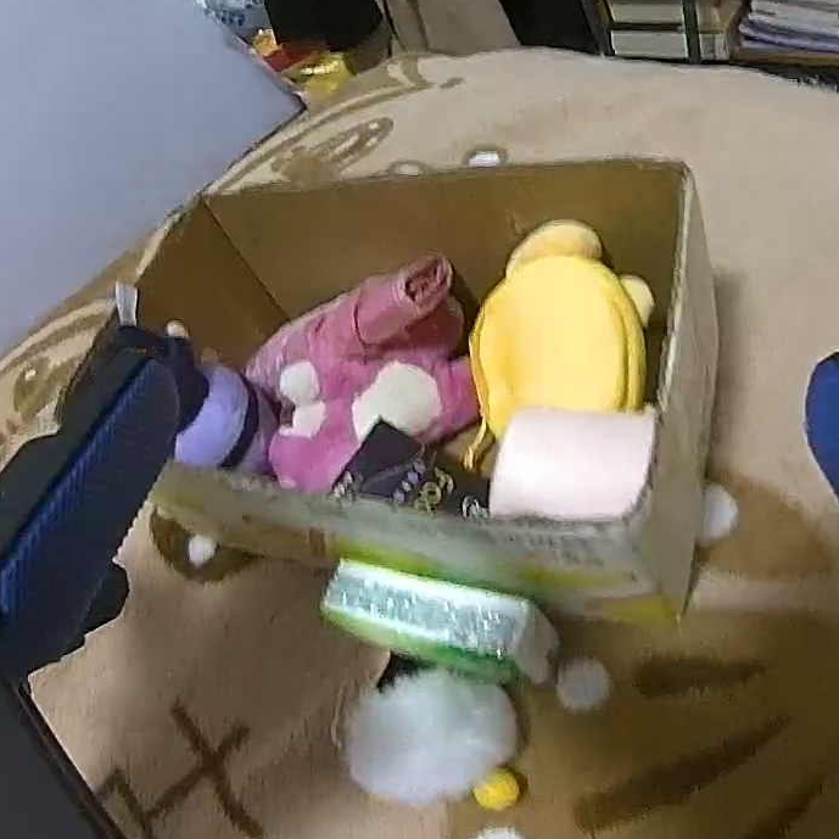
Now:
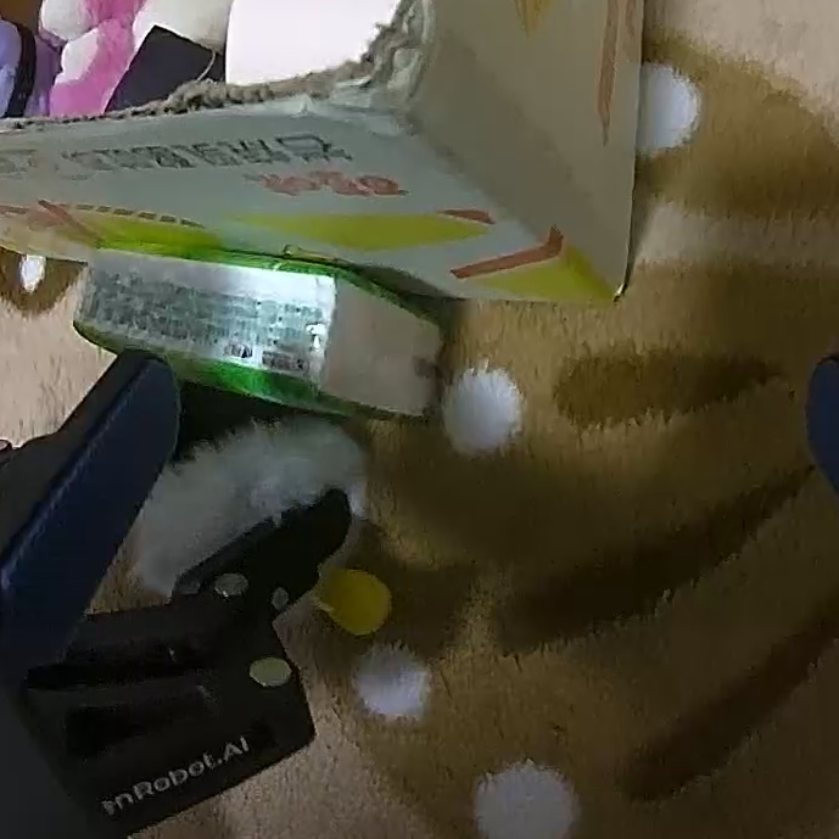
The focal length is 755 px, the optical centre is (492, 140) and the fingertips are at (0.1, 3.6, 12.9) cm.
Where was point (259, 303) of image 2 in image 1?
[473, 611]
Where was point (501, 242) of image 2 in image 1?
[628, 590]
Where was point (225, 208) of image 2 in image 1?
[477, 559]
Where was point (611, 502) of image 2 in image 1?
[662, 739]
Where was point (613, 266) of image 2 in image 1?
[677, 605]
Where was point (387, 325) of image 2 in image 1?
[540, 631]
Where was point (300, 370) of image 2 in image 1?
[501, 654]
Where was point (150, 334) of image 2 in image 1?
[387, 618]
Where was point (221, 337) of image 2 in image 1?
[446, 628]
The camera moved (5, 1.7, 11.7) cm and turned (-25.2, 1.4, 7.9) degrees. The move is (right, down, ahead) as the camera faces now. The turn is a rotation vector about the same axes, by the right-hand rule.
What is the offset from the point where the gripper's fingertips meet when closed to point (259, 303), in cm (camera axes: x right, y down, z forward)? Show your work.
In image 1: (473, 611)
Lens distortion: too large to triangulate
Depth ~ 14.3 cm
Right of the camera ~ -4.7 cm
Down from the camera ~ 3.2 cm
From the fingertips = (right, down, depth) - fingertips = (-4.7, 3.2, 14.3) - (0.1, 3.6, 12.9) = (-4.8, -0.4, 1.4) cm
Between the fingers? maybe
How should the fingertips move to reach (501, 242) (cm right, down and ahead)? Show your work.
In image 1: (628, 590)
Lens distortion: too large to triangulate
Depth ~ 12.8 cm
Right of the camera = (x - centre x) * depth / focal length = (501 - 492) * 12.8 / 755 = 0.2 cm
Down from the camera = (y - centre y) * depth / focal length = (242 - 140) * 12.8 / 755 = 1.7 cm
From the fingertips = (right, down, depth) - fingertips = (0.2, 1.7, 12.8) - (0.1, 3.6, 12.9) = (0.1, -1.9, -0.1) cm
Between the fingers? no
